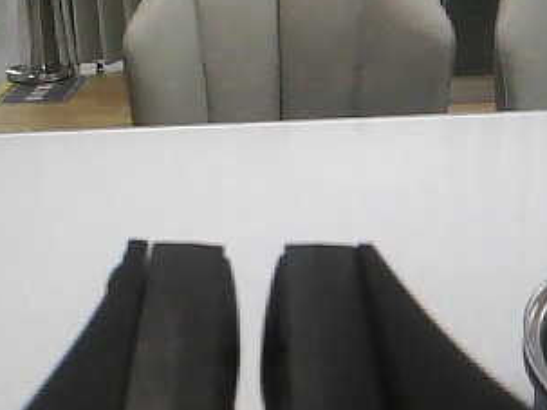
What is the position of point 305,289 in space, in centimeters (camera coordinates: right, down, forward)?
(0.4, 1.0, 10.4)

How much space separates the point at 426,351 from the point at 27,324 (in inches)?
18.75

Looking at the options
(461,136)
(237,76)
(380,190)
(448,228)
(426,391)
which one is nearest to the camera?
(426,391)

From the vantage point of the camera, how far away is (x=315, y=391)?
93 mm

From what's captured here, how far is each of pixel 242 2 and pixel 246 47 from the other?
66mm

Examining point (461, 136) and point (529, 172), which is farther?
point (461, 136)

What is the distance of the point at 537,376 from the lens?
32.3 centimetres

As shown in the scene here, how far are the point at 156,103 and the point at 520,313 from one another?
2.469ft

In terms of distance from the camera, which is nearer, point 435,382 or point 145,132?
point 435,382

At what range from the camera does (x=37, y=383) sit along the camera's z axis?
48.0 centimetres

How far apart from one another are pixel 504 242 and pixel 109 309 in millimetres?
550

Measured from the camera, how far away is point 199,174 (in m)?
0.76

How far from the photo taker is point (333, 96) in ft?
4.23

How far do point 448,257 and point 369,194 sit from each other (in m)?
0.12

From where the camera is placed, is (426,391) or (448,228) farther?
(448,228)

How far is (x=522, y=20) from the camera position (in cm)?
119.7

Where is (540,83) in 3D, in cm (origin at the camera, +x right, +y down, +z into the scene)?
(36.8, -16.7, 121.9)

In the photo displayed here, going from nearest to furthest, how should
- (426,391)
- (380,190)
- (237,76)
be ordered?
(426,391) → (380,190) → (237,76)

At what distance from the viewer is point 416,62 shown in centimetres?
121.7

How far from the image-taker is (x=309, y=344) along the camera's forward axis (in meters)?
0.10

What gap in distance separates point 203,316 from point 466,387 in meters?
0.03

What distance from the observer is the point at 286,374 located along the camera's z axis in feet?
0.31

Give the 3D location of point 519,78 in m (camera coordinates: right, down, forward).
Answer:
(0.330, -0.170, 1.188)
